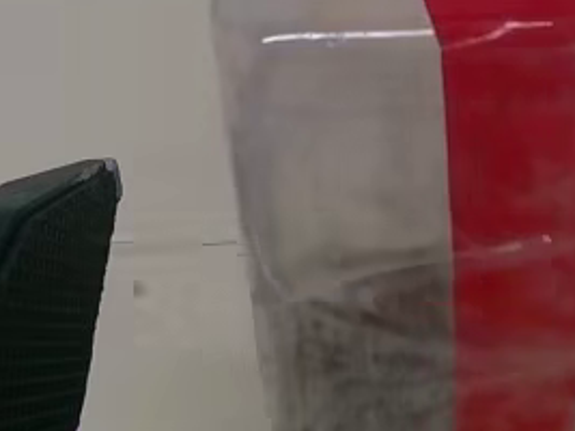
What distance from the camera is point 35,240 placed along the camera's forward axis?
77 millimetres

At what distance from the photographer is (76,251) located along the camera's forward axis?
8.9cm

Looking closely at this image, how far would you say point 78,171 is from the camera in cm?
9.6

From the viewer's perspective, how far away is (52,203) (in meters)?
0.083

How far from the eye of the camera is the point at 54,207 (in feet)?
0.271
